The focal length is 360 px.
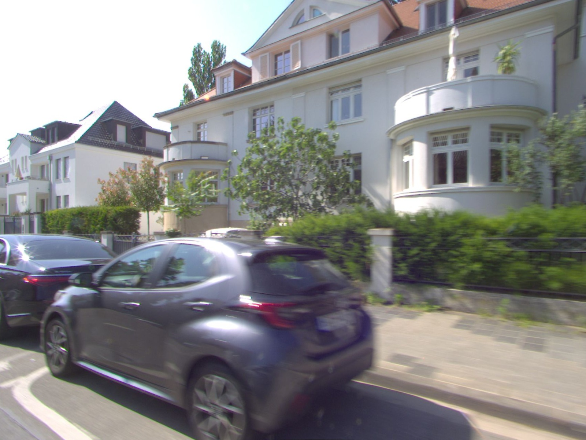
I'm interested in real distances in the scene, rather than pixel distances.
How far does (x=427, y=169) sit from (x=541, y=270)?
6642 mm

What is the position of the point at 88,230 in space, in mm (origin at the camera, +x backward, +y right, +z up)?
(-14993, -8196, -393)

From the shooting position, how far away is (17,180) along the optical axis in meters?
37.1

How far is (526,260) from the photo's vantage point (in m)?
5.57

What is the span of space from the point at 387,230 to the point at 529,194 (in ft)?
21.8

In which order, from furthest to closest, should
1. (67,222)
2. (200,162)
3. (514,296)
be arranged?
(200,162) > (67,222) > (514,296)

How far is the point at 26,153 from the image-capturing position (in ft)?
116

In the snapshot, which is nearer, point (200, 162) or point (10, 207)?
point (200, 162)

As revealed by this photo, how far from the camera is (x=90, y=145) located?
2992 cm

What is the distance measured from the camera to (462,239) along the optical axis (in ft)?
20.2

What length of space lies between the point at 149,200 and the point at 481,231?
46.9ft

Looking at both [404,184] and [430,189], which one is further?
[404,184]

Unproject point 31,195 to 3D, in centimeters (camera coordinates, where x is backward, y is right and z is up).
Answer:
(-3072, -2126, 187)

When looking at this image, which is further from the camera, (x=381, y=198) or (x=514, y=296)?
(x=381, y=198)

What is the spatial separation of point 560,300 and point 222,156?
17112 mm

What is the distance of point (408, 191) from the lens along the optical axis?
511 inches

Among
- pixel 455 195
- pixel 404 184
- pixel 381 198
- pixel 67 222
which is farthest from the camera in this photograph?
pixel 67 222

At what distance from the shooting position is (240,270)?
8.86 feet

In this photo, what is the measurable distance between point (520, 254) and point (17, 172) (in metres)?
44.1

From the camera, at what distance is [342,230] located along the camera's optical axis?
7605 millimetres

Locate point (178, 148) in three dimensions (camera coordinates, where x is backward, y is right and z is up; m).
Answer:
(-19.90, -6.15, 3.70)

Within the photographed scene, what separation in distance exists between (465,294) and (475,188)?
19.2ft

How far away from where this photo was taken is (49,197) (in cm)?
3356
